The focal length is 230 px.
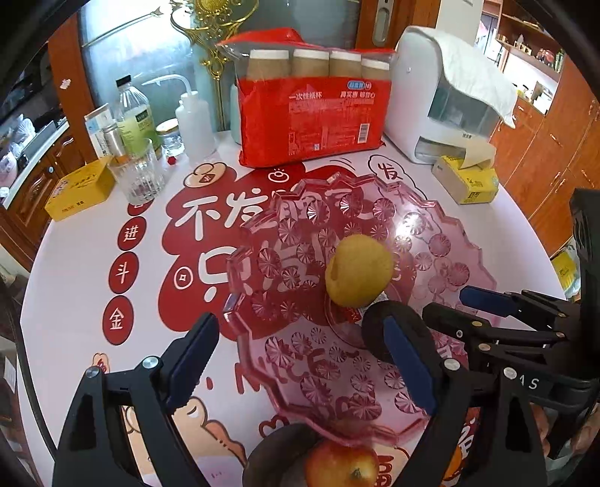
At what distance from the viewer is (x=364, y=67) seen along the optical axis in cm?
28.6

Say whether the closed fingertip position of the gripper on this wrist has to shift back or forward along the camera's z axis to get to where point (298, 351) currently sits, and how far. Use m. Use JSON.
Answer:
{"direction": "forward", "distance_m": 0.053}

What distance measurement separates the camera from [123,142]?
0.311 meters

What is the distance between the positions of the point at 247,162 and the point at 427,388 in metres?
0.370

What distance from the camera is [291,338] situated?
190 mm

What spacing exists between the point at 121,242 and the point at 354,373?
347 mm

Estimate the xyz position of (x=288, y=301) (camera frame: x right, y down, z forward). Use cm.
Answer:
(-0.9, 4.5, 21.8)

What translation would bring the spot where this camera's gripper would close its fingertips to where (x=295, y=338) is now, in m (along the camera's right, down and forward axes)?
(-0.003, 0.039, 0.064)

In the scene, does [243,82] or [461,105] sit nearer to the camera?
[243,82]

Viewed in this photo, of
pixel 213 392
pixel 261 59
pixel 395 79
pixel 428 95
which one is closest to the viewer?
pixel 213 392

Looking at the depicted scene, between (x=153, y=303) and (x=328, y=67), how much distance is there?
1.338ft

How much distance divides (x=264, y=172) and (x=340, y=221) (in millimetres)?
168

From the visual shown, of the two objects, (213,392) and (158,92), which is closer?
(213,392)

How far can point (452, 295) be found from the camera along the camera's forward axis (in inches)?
8.57

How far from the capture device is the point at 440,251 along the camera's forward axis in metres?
0.242

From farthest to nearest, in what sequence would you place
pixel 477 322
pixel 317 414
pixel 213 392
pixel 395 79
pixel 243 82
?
pixel 395 79, pixel 243 82, pixel 213 392, pixel 317 414, pixel 477 322

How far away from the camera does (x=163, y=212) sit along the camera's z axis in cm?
30.1

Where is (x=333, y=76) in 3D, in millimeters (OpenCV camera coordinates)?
(53, -263, 265)

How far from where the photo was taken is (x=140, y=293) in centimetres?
23.0

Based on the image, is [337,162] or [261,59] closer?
[261,59]

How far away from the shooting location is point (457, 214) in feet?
1.121

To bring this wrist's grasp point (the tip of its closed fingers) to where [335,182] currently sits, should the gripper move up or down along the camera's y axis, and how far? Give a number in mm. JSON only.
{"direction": "up", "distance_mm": 117}

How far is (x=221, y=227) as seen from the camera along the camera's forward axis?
0.955 ft

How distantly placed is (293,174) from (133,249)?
0.271m

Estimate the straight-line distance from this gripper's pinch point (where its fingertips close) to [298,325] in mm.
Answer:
84

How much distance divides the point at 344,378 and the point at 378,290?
8.5 cm

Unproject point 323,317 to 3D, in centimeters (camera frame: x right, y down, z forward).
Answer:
(2.5, 6.5, 23.0)
